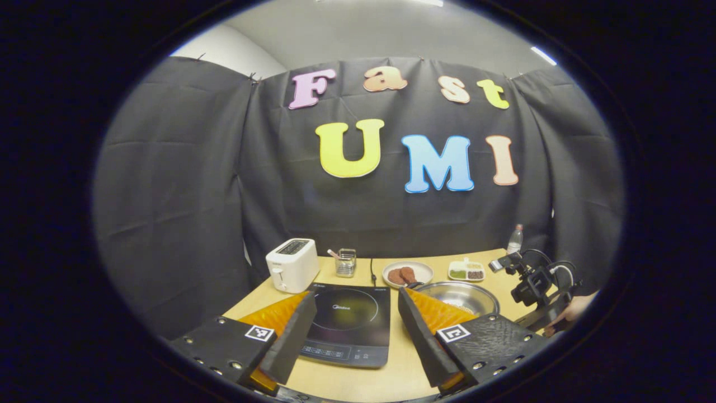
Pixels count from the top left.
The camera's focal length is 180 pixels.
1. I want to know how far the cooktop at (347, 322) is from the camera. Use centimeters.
Depth: 35.7 cm.
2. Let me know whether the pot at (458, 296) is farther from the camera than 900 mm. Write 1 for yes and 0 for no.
0
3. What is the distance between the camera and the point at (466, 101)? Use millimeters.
Its depth is about 732 mm.
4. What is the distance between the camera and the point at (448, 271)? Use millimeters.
It's roughly 616 mm from the lens.
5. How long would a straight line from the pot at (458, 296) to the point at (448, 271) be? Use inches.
They're about 8.0 in apart.
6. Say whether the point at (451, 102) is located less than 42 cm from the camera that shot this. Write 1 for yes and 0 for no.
0
